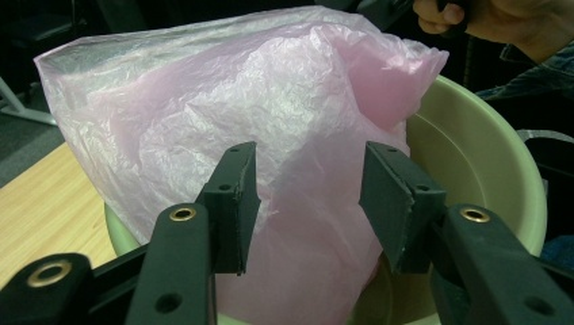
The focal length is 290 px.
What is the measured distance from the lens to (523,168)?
13.7 cm

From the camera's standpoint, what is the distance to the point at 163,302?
4.9cm

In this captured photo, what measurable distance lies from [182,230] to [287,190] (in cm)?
9.0

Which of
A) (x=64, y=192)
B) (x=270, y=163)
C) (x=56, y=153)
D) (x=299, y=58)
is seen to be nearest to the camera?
(x=270, y=163)

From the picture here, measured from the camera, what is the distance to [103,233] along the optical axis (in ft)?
1.162

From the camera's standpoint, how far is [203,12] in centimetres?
129.2

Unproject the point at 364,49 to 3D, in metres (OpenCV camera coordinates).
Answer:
(0.048, -0.070, 0.181)

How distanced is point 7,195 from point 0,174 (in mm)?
1373

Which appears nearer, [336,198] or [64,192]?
[336,198]

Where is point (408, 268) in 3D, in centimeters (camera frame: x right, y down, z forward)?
(3.3, 2.9, 7.9)

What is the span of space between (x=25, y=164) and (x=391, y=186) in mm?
1871

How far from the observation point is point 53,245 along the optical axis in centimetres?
34.5

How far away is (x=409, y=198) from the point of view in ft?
0.236

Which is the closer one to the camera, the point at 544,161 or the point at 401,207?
the point at 401,207

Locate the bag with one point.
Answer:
(224, 102)

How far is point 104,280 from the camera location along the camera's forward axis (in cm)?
6.4

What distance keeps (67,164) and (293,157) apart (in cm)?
45.3

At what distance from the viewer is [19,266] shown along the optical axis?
329 mm

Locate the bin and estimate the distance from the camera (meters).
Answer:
(474, 156), 0.176 meters
